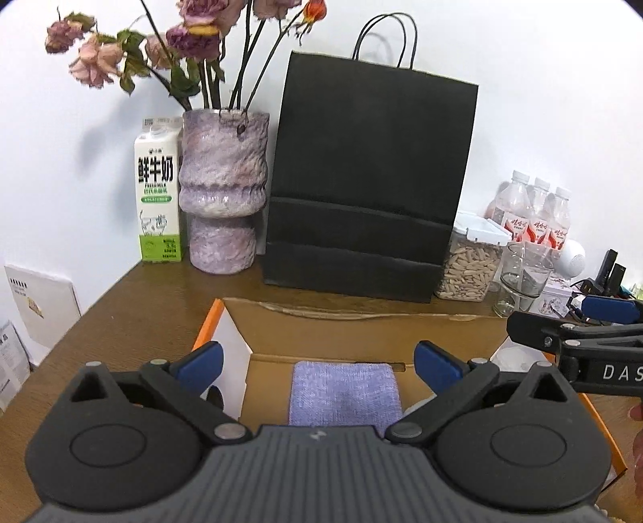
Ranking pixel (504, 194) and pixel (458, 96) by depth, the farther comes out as pixel (504, 194).
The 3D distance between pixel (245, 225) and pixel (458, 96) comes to 35.3 cm.
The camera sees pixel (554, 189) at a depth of 45.6 cm.
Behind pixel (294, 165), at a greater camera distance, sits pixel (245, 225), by 6.3 cm.
